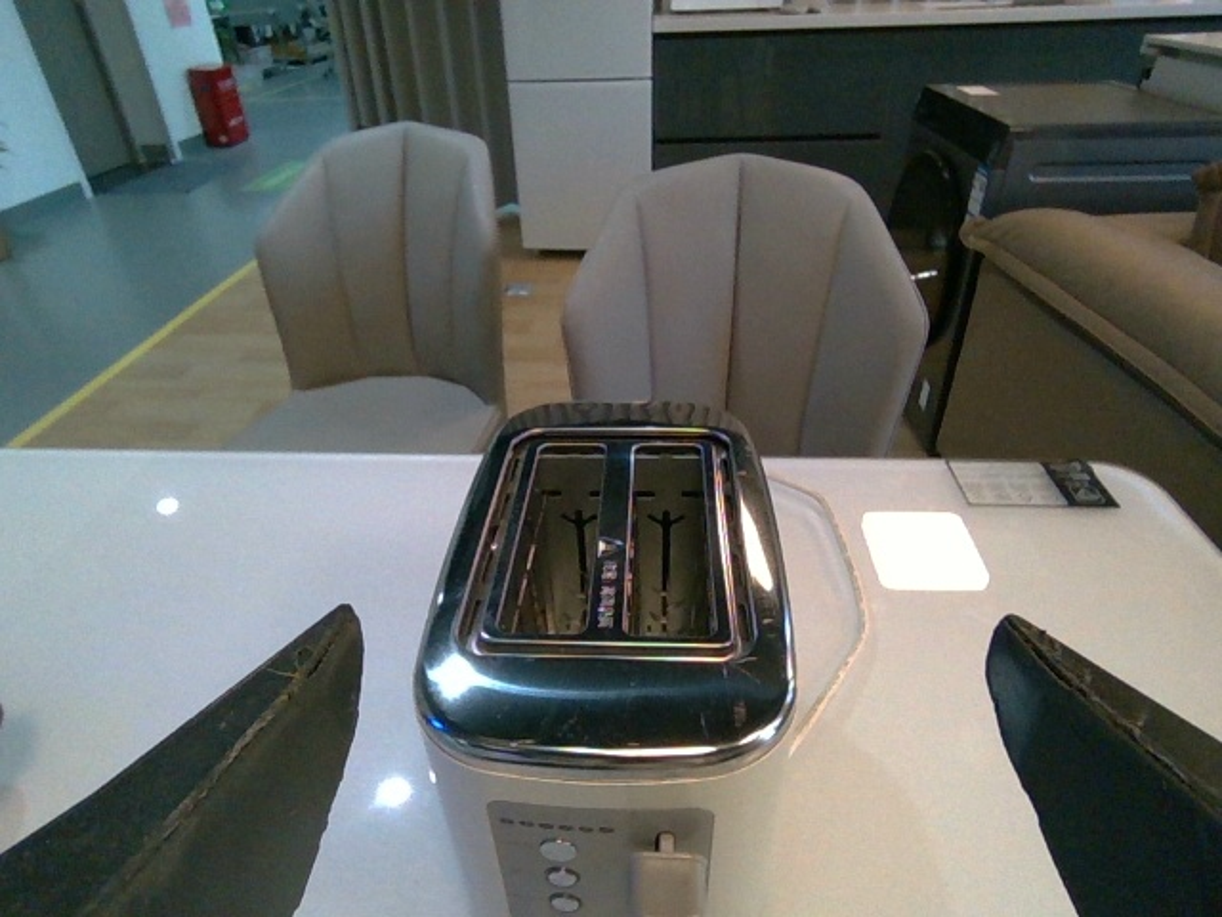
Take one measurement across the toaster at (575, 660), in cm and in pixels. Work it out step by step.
Real size ≈ 14.8 cm
Edges: (417, 660), (793, 660)
Apparent size = 793 - 417 = 376 px
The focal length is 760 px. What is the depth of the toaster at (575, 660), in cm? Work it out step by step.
Depth = focal length · real size / apparent size = 760 · 14.8 / 376 = 29.9 cm
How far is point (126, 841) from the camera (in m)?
0.06
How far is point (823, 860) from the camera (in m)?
0.43
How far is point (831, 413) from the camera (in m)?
1.11
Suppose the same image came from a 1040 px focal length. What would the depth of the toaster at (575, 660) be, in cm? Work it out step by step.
Depth = focal length · real size / apparent size = 1040 · 14.8 / 376 = 40.9 cm
